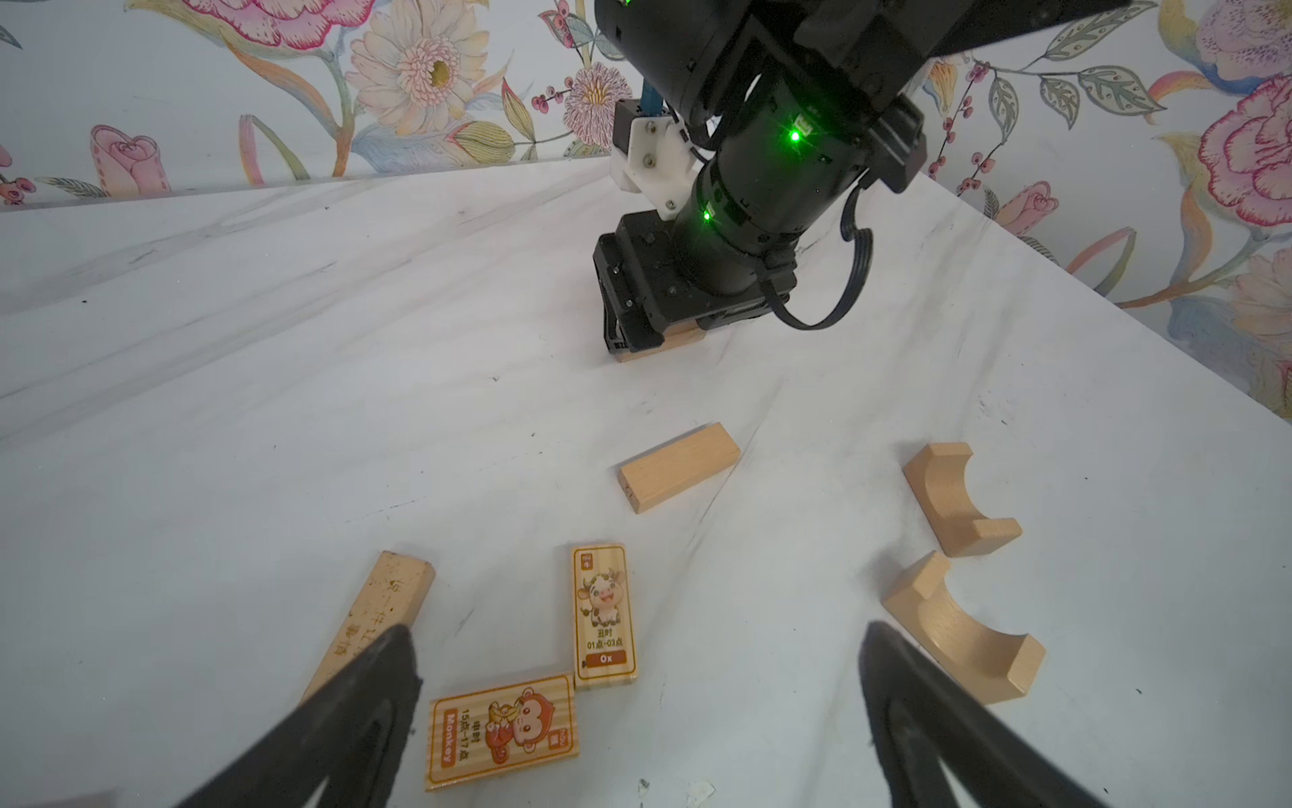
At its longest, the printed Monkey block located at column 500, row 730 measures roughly 2.3 inches.
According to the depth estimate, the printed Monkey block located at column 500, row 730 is 7.4 inches from the camera.
